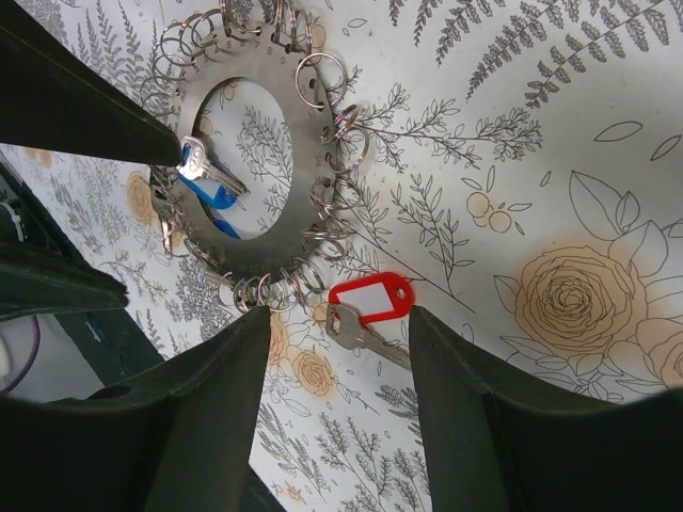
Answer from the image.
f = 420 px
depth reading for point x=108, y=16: 286 mm
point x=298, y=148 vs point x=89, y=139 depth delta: 54 mm
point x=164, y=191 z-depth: 281 mm
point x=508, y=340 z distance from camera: 164 mm
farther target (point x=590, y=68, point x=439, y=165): Point x=439, y=165
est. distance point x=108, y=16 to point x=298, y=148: 199 mm
